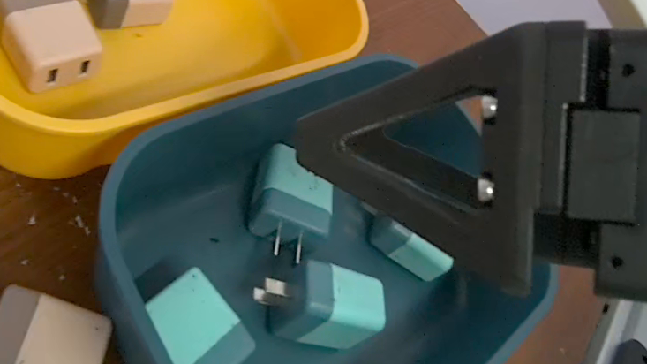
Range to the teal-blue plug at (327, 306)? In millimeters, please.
276 mm.
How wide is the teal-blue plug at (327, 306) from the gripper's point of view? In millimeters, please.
40 mm.
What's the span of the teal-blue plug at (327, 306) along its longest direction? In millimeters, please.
64 mm.
